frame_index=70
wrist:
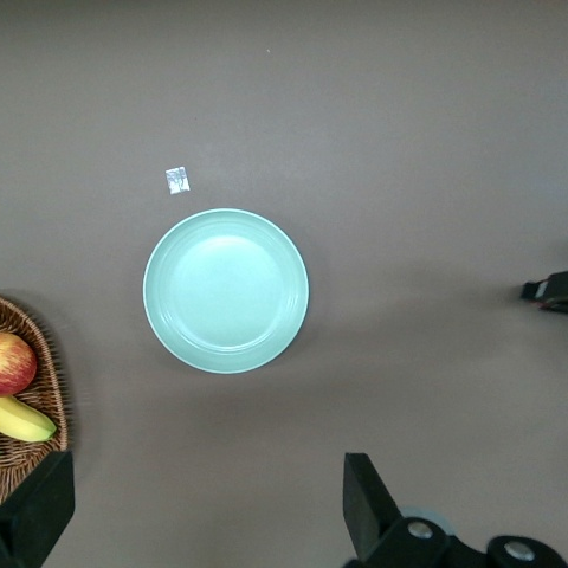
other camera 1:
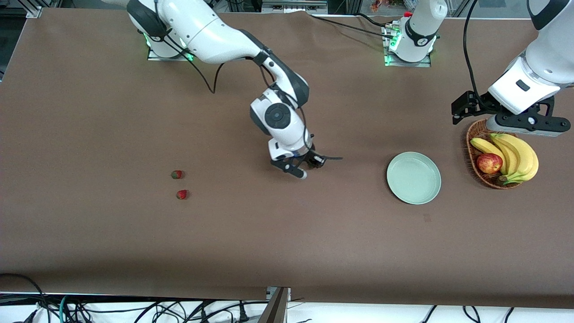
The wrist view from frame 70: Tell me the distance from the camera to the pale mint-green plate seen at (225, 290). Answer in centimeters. Approximately 56.7 centimetres
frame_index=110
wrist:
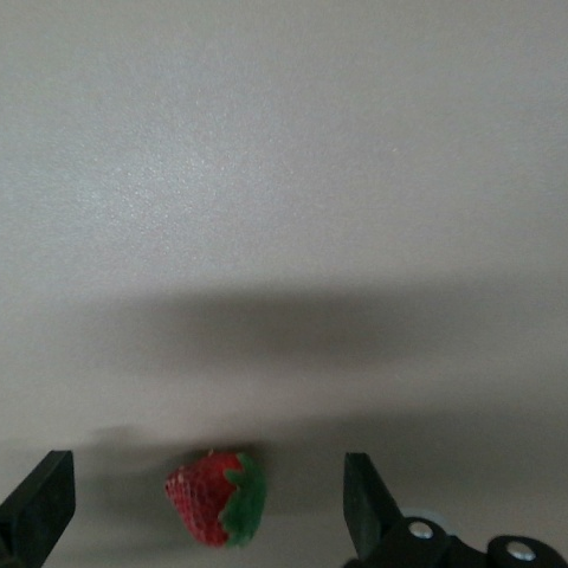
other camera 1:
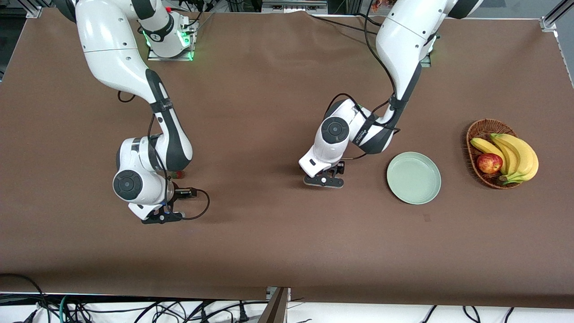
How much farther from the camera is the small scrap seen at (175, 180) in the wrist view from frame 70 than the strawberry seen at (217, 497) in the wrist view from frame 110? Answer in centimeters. 40.5 centimetres
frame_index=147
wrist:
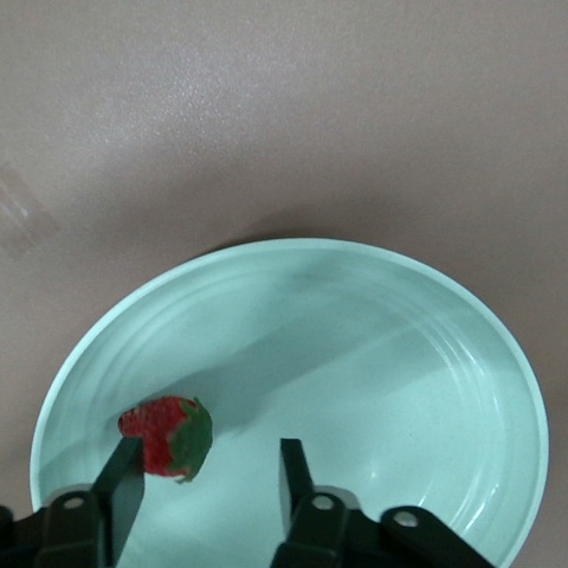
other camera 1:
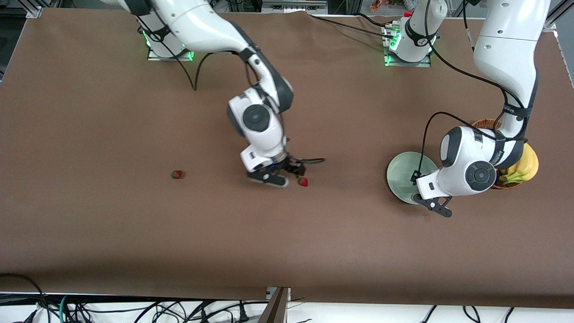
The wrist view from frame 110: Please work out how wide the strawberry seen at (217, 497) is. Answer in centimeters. Approximately 3.2 centimetres
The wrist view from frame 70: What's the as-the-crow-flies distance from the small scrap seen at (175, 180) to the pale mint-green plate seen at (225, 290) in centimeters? Approximately 14.8 centimetres
